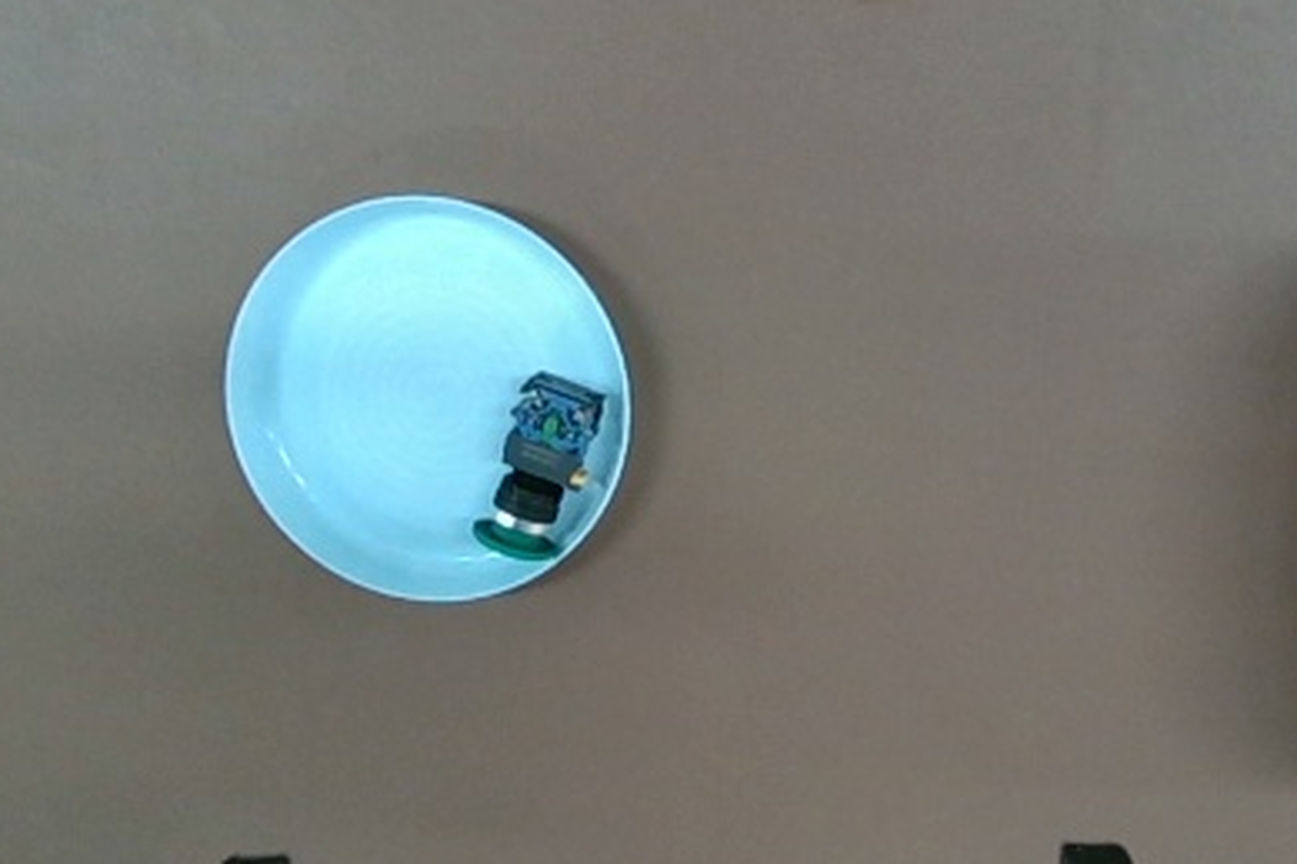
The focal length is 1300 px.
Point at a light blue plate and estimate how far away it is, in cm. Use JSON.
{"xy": [398, 321], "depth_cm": 58.7}
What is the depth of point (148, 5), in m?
0.572
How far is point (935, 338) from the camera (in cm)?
57.2
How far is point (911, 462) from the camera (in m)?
0.583
